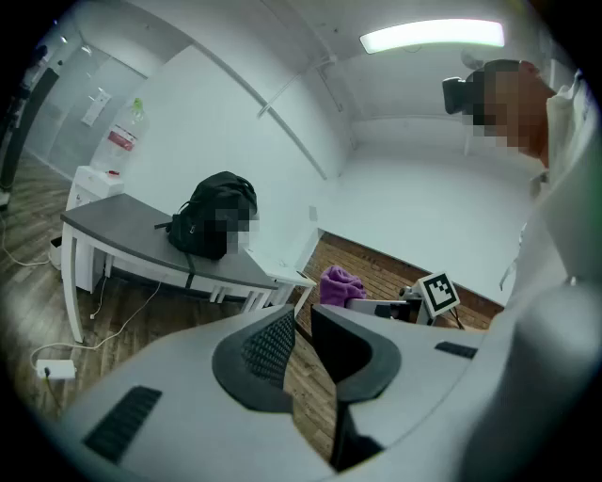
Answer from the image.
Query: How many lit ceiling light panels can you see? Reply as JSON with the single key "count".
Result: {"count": 1}
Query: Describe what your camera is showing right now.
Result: A fisheye view past a pair of gripper jaws shows a white-walled room with a wooden floor, a table holding a black bag, a water dispenser, a purple cloth, and a person wearing a head-mounted device on the right.
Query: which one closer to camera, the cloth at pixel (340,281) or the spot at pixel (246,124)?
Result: the cloth at pixel (340,281)
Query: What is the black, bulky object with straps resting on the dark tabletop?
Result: It is a black backpack.
